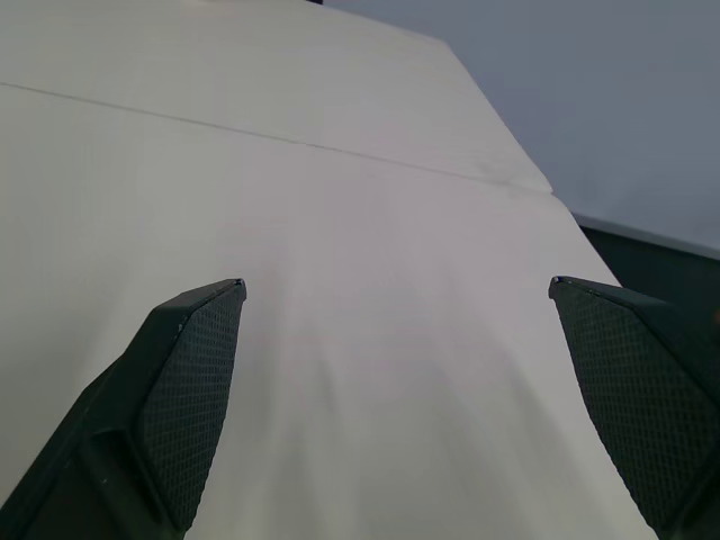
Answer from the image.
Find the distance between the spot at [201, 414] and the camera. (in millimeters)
75 millimeters
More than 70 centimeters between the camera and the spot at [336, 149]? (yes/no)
No
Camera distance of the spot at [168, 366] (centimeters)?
6.4 centimeters
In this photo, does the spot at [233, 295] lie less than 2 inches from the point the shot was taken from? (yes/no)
No
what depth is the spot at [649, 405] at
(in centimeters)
6.8 centimeters
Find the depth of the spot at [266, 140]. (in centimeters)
30.6 centimeters
